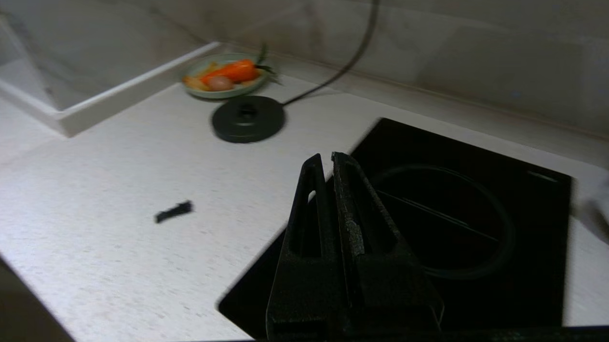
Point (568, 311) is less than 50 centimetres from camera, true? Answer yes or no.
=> Yes.
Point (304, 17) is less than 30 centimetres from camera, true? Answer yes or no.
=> No.
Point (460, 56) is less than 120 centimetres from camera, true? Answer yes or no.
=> Yes.
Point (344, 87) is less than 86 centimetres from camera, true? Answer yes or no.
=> Yes.
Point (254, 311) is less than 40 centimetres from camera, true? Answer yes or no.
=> Yes.
